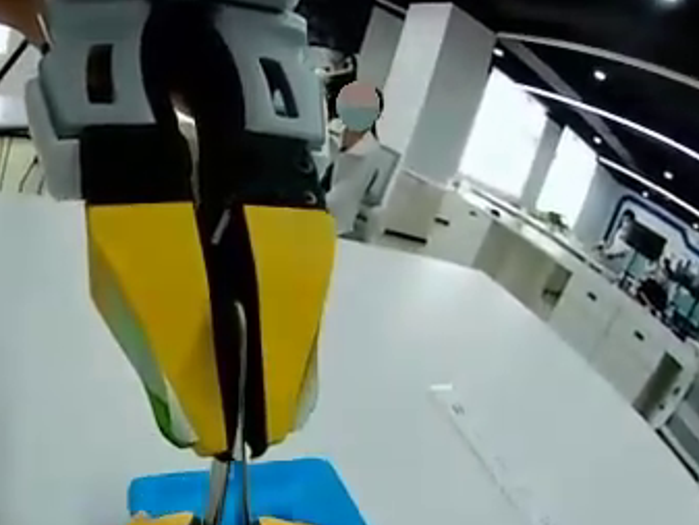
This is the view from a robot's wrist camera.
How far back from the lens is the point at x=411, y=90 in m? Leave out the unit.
4.197
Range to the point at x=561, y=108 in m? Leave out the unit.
5.596
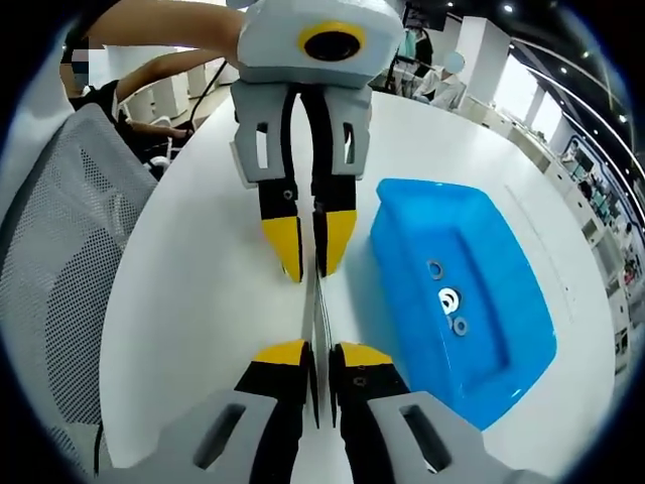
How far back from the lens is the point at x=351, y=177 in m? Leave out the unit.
0.124
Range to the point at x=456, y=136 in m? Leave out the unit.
0.389
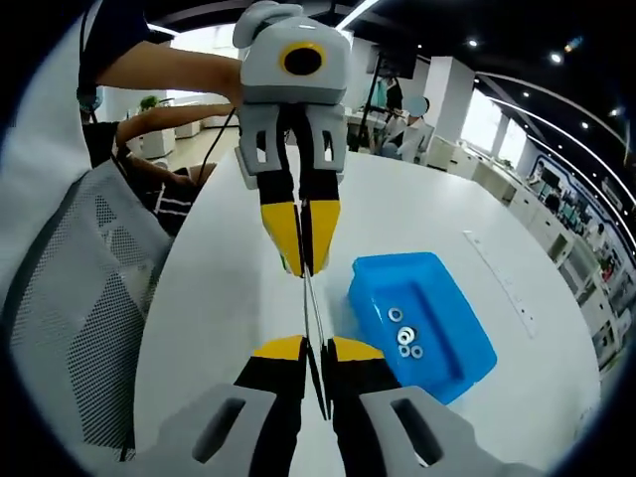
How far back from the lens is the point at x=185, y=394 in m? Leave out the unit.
0.122
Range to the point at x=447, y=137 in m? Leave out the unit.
3.284
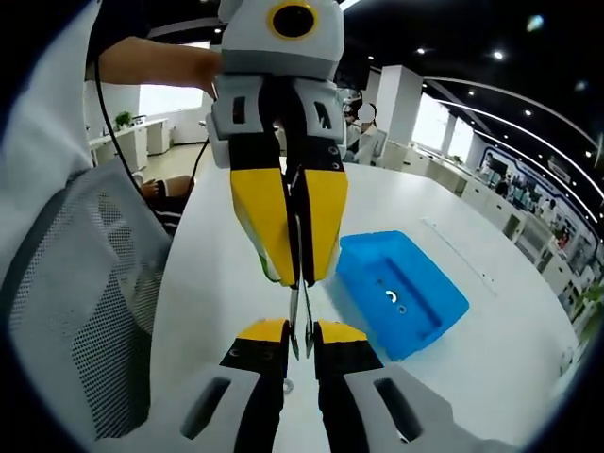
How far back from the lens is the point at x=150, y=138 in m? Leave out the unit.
2.741
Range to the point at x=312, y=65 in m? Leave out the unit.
0.096
